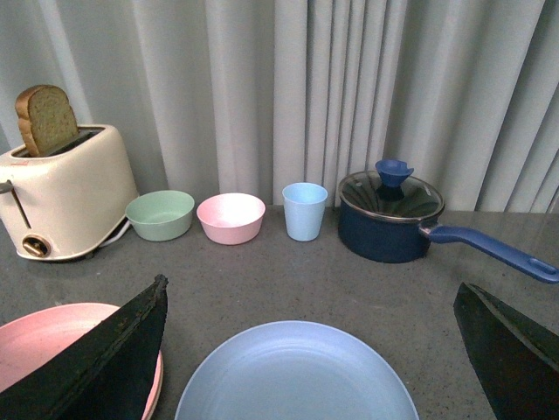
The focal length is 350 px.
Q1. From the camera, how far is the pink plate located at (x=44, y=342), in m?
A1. Roughly 0.396 m.

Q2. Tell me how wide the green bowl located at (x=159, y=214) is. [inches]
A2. Roughly 4.3 in.

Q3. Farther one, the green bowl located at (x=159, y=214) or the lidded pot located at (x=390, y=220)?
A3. The green bowl.

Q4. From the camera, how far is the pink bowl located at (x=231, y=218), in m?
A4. Roughly 0.643 m.

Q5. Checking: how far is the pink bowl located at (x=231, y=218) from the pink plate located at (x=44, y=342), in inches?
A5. Roughly 13.3 in.

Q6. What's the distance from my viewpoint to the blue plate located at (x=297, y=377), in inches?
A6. Roughly 14.7 in.

